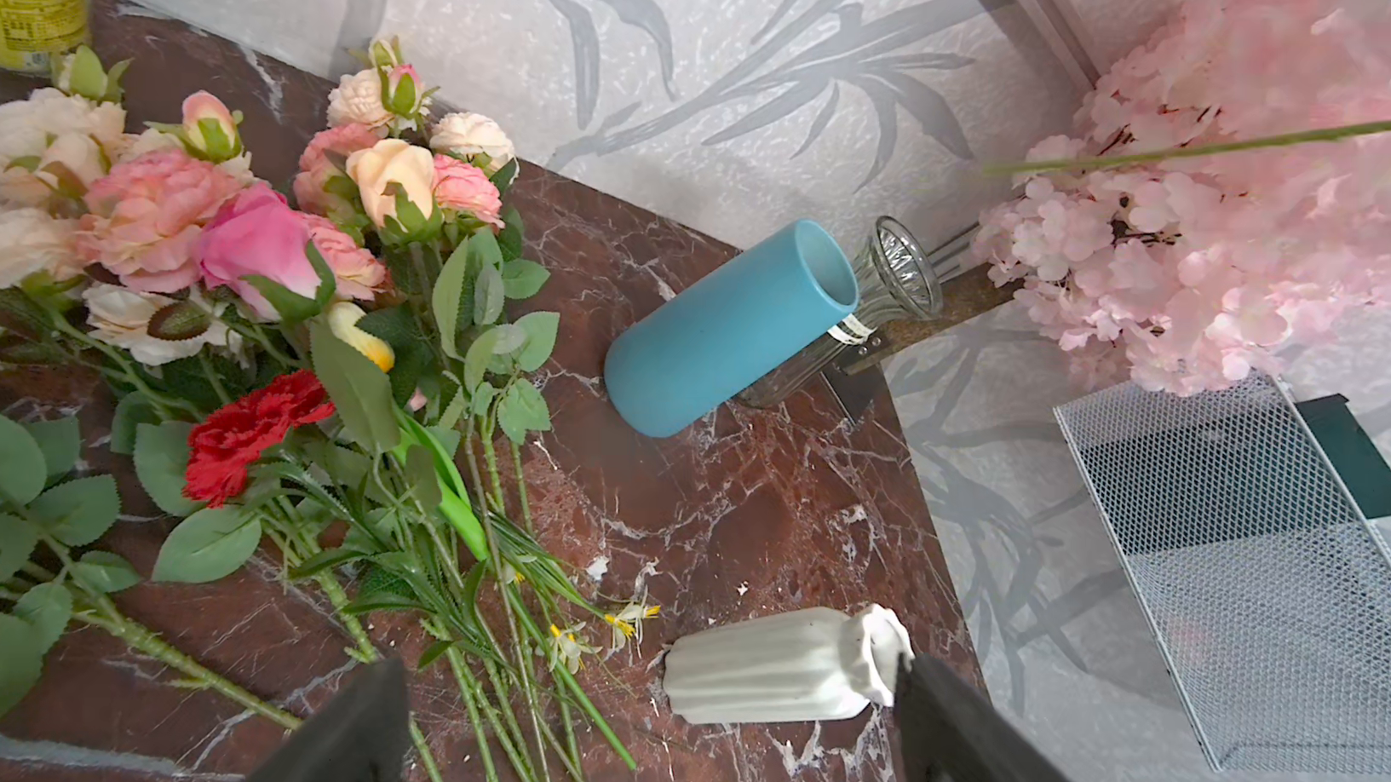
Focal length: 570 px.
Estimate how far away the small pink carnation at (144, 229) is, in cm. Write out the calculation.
Physical span ~ 6.3 cm
Edges: (121, 280), (181, 152)
Apparent span = sqrt((181 - 121)**2 + (280 - 152)**2) = 141 px
Distance = focal length * physical span / apparent span = 570 * 6.3 / 141 = 25.5 cm
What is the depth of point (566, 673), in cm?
37.0
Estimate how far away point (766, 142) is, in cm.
65.0
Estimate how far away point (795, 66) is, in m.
0.567
